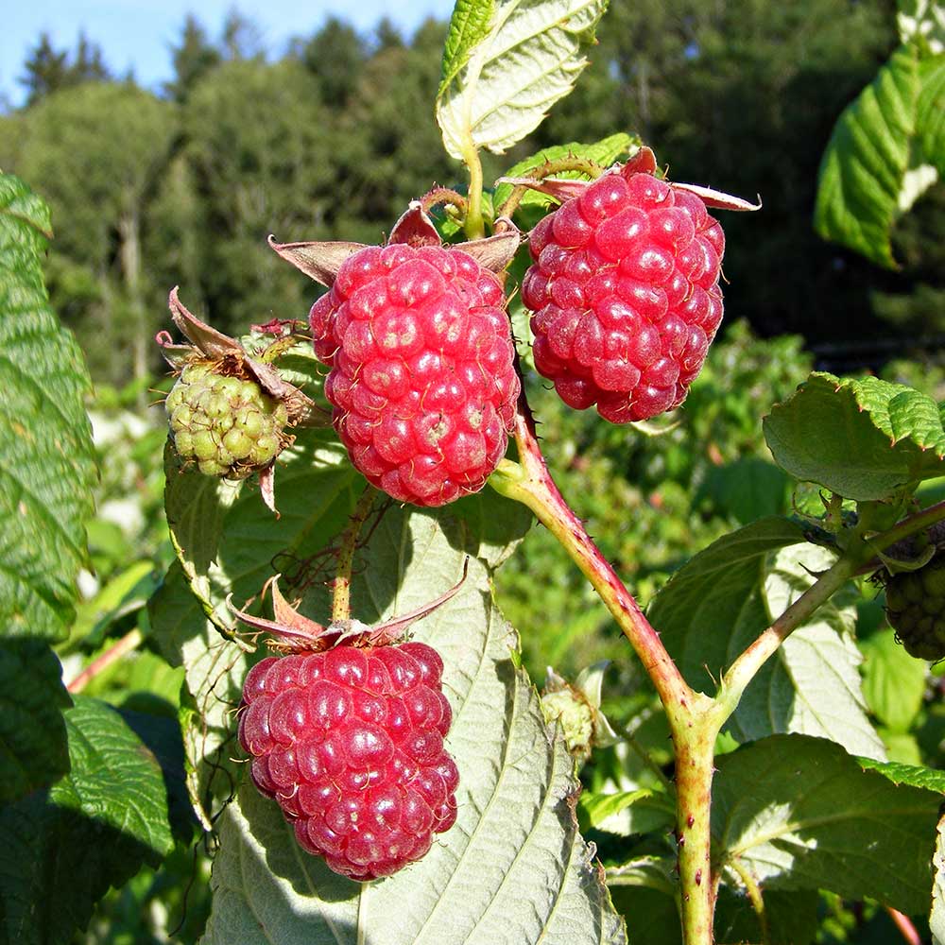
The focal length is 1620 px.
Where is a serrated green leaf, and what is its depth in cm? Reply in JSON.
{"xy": [745, 611], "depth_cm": 18.7}
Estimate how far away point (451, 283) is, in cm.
14.9
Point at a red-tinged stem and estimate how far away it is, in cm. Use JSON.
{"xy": [589, 559], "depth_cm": 14.9}
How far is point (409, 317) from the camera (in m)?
0.147
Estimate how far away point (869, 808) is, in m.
0.167
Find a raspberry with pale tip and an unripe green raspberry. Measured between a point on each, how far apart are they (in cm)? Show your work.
Raspberry with pale tip: pixel (419, 369), depth ≈ 14.8 cm
Unripe green raspberry: pixel (224, 422), depth ≈ 14.9 cm
Difference across the image ≈ 1.9 cm
Depth difference = 14.9 − 14.8 = 0.1 cm
Total distance = √(difference across the image² + depth difference²) = √(1.9² + 0.1²) = 1.9 cm
